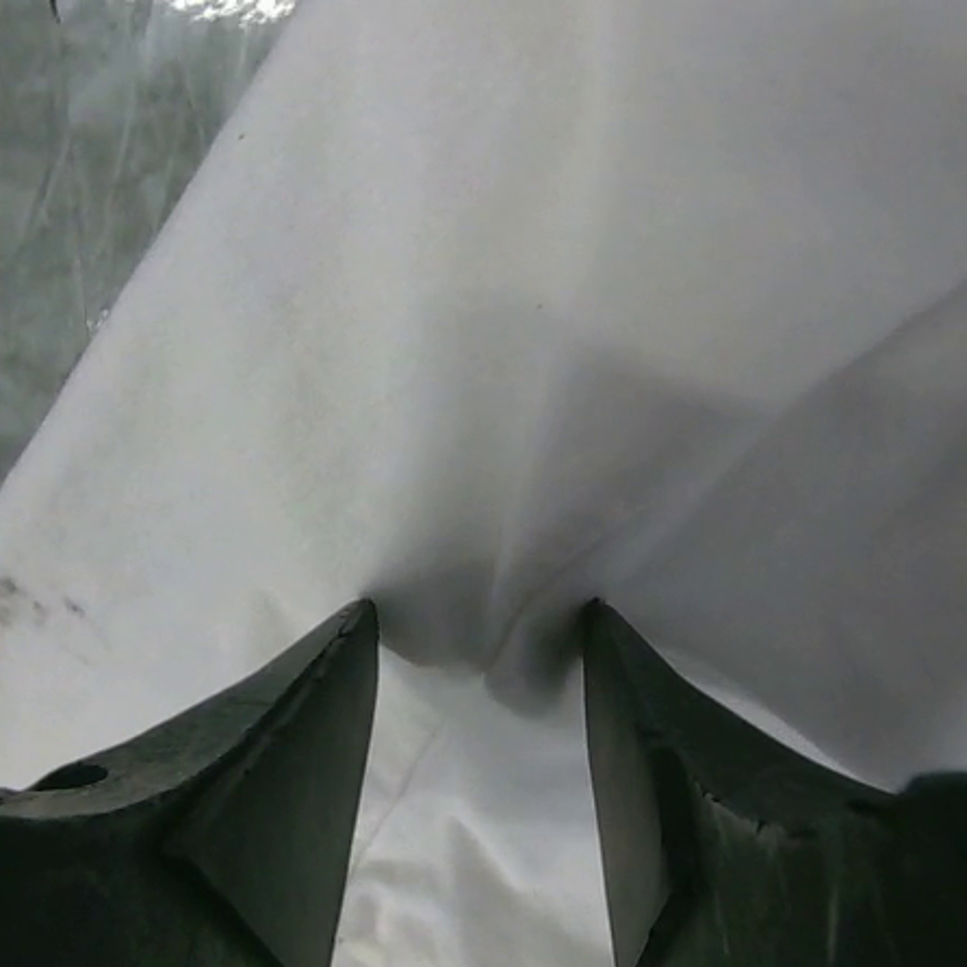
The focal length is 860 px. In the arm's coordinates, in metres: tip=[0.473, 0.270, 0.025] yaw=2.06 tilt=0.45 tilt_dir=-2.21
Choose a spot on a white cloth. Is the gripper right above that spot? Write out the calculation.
White cloth: at (501, 269)
Going straight down, the gripper lands at: (486, 601)
Offset right in the image ≈ 0.004 m
Offset up in the image ≈ 0.059 m
Image right, in the arm's axes = (cos(yaw), sin(yaw)) = (cos(2.06), sin(2.06)) = (-0.470, 0.883)
Image up, in the arm's axes = (-sin(yaw), cos(yaw)) = (-0.883, -0.470)
Move = offset right · image right + offset up · image up = 0.004 · (-0.470, 0.883) + 0.059 · (-0.883, -0.470) = (-0.054, -0.024) m
New position = tip + move = (0.473, 0.270) + (-0.054, -0.024) = (0.419, 0.246) m
Distance to move = √((-0.054)² + (-0.024)²) = 0.059 m
Lined up (within 0.02 m)? 0.059 ≥ 0.02, so no
